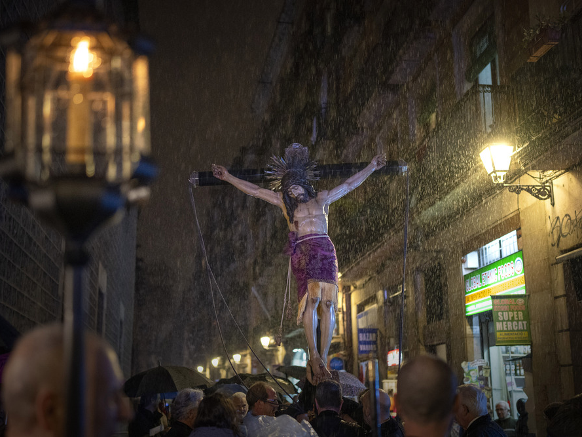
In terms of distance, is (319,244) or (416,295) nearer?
(319,244)

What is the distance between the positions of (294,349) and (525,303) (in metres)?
22.7

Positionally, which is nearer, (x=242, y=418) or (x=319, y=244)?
(x=242, y=418)

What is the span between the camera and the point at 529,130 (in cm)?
1070

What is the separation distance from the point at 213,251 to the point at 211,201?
179 inches

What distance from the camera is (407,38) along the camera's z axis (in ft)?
57.1

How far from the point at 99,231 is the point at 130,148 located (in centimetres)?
18

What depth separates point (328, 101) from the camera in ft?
86.8

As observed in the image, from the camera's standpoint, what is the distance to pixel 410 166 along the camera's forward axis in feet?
54.8

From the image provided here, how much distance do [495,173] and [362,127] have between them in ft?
42.2

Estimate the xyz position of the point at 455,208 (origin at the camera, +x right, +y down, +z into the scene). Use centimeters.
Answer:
(364, -23, 1462)

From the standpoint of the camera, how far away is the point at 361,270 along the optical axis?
22.9m

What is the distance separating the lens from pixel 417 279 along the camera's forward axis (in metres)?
18.0

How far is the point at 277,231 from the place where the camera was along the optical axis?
114 feet

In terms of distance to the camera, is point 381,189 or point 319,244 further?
point 381,189

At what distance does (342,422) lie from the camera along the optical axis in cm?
393

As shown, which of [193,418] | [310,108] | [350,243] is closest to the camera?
[193,418]

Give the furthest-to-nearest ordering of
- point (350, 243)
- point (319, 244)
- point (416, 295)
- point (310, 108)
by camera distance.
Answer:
point (310, 108) → point (350, 243) → point (416, 295) → point (319, 244)

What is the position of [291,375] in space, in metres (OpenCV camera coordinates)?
(0.00, 2.55, 10.73)

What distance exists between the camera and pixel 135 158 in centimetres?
134

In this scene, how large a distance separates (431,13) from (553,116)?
22.1ft

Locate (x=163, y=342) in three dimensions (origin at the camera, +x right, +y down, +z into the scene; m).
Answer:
(-14.13, 13.77, 73.36)

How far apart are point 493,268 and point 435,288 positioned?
4036 millimetres
